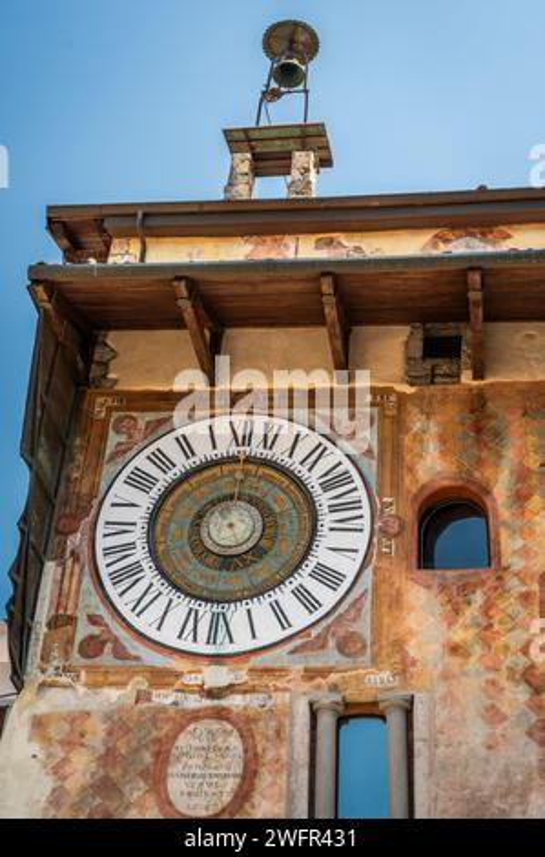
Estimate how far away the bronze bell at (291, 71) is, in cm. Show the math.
Endpoints: (272, 73), (306, 73)
Real size ≈ 28.2 cm
Apparent size = 306 − 272 = 34 px
Focal length ≈ 1820 px
Depth = focal length × real size / apparent size = 1820 × 28.2 / 34 = 1509.5 cm
